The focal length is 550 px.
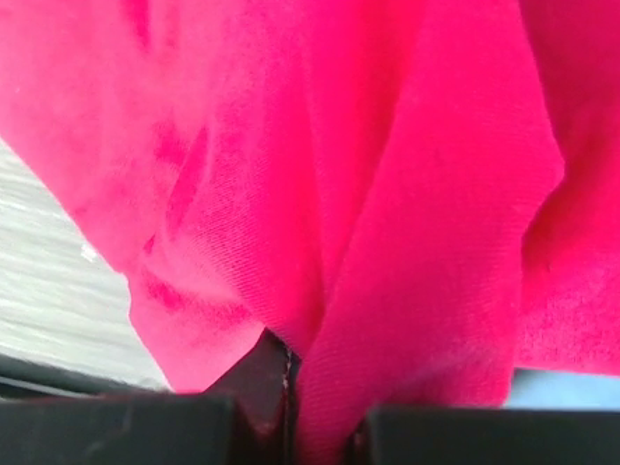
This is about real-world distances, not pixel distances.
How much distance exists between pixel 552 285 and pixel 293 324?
0.06m

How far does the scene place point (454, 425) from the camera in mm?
35

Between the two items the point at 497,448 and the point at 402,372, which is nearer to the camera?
the point at 497,448

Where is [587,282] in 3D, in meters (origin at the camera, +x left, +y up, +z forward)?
(-0.064, -0.012, 0.123)

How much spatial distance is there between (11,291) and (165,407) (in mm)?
323

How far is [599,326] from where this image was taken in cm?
12.3

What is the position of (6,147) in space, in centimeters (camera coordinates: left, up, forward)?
(14.5, 4.1, 26.7)

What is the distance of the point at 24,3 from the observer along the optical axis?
191mm

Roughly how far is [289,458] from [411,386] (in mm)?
21

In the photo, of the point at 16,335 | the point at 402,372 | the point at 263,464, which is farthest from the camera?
the point at 16,335

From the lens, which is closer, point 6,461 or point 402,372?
point 6,461

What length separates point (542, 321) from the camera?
0.12m

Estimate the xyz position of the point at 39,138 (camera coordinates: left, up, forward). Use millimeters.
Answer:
(99, 34, 204)

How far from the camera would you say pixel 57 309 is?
1.052ft

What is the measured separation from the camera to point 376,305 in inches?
3.26

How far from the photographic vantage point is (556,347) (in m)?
0.12

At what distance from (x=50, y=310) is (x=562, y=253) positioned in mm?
291

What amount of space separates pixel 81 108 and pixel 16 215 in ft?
0.41

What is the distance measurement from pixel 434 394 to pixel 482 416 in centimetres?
5.0

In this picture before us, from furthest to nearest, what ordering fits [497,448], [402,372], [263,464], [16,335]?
[16,335], [402,372], [263,464], [497,448]

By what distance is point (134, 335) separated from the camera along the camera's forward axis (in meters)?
0.33

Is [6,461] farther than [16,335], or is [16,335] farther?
[16,335]

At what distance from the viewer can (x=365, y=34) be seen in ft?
0.35
